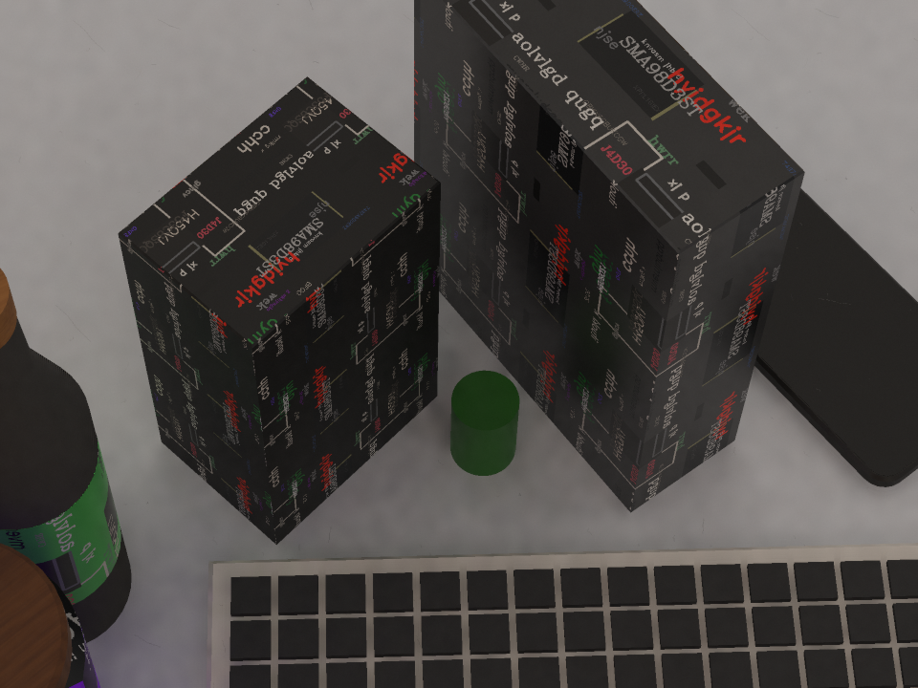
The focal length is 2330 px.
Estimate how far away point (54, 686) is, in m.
0.779
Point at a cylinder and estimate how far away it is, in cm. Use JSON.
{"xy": [484, 422], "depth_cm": 94.5}
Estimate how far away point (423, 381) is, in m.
0.973
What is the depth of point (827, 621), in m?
0.931
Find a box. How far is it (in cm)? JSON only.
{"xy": [602, 223], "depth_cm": 83.3}
